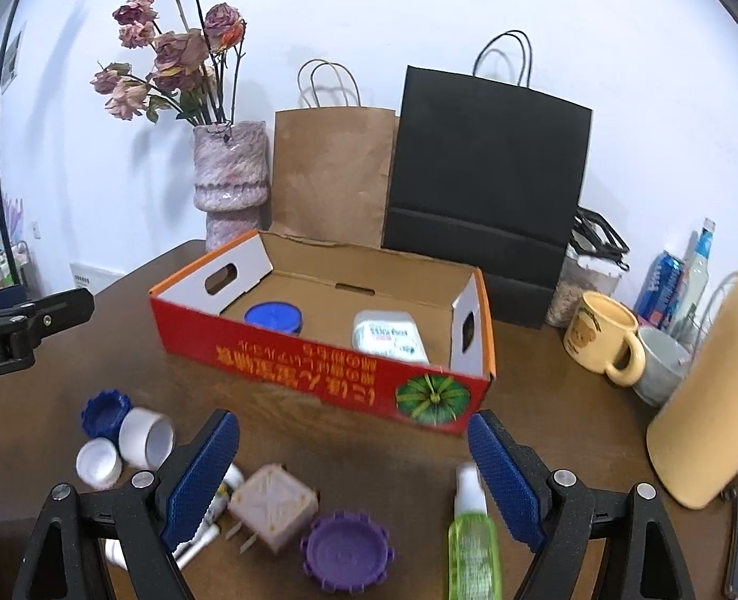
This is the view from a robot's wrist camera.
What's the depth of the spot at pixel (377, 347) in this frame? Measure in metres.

Approx. 0.283 m.

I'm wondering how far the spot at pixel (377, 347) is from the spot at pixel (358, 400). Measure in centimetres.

Approx. 5.1 cm.

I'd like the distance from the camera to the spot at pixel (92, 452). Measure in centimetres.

Approx. 16.0 cm.

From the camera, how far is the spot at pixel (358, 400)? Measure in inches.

Approx. 10.2 in.

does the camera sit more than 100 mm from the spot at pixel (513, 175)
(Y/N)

Y.

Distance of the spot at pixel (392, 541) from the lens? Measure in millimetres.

Approx. 168 mm.

